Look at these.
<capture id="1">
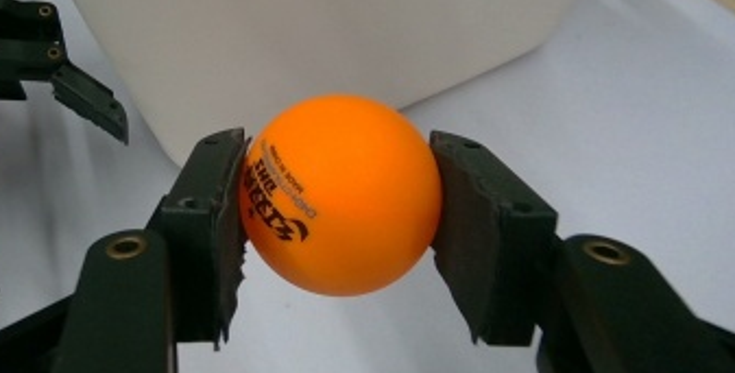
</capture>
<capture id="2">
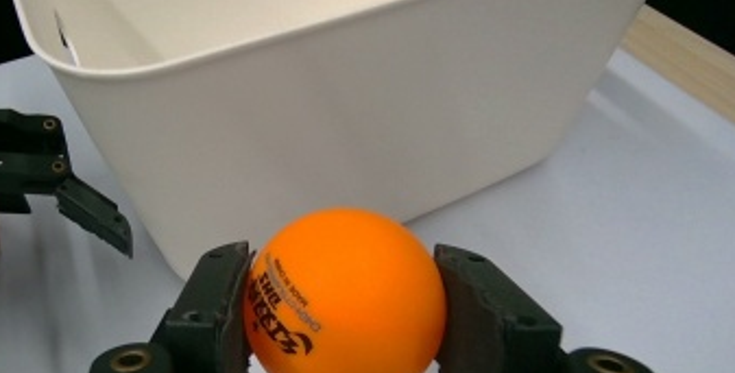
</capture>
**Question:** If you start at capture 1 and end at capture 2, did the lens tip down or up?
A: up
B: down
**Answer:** A

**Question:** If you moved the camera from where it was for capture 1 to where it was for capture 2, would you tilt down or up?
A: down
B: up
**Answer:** B

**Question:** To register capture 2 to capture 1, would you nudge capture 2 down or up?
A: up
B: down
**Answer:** A

